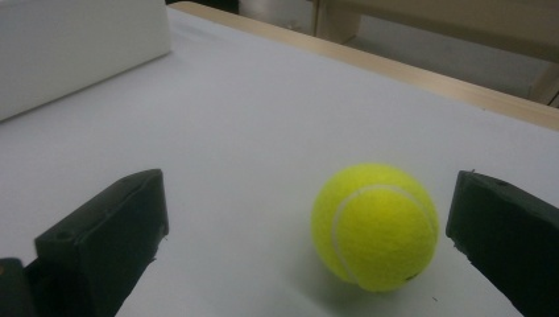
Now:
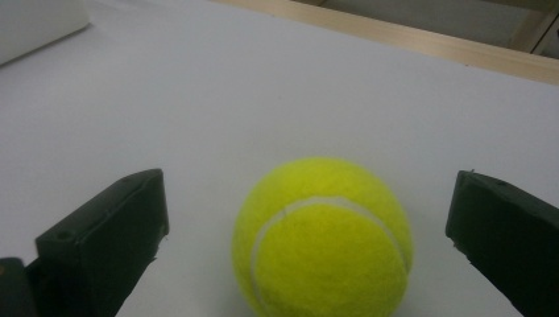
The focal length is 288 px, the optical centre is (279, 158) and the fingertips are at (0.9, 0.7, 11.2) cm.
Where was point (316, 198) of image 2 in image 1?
[379, 185]
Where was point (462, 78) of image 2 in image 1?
[479, 119]
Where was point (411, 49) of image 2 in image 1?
[437, 92]
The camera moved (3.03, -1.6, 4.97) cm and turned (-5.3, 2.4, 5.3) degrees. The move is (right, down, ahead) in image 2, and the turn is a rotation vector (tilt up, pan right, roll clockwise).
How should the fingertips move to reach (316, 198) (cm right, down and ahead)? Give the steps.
Same point in image 1: (379, 185)
Lens distortion: small
With the camera's turn undone = (379, 185) rotated by (5.3, -2.4, -5.3) degrees = (366, 149)
Shift in x = 366 - 316 = 50 px
Pixels from centre = 366 - 279 = 87 px
Depth = (focal length * move right - pixels from centre * move ahead) / shift = (288 * 3.03 - 87 * 4.97) / 50 = (872.64 - 432.39) / 50 = 440.25 / 50 = 8.8 cm
Right of the camera = (x - centre x) * depth / focal length = (316 - 279) * 8.8 / 288 = 1.1 cm
Down from the camera = (y - centre y) * depth / focal length = (198 - 158) * 8.8 / 288 = 1.2 cm
Offset = (right, down, depth) - fingertips = (1.1, 1.2, 8.8) - (0.9, 0.7, 11.2) = (0.2, 0.5, -2.4) cm
Between the fingers? yes
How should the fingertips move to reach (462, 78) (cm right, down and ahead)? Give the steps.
Same point in image 1: (479, 119)
Lens distortion: small
With the camera's turn undone = (479, 119) rotated by (5.3, -2.4, -5.3) degrees = (460, 75)
Shift in y = 75 - 78 = -3 px, too small to triangulate
Estimated depth: about 24.1 cm
Right of the camera: about 15.5 cm
Down from the camera: about -6.7 cm
Offset = (right, down, depth) - fingertips = (15.5, -6.7, 24.1) - (0.9, 0.7, 11.2) = (14.6, -7.4, 12.9) cm
Between the fingers? no
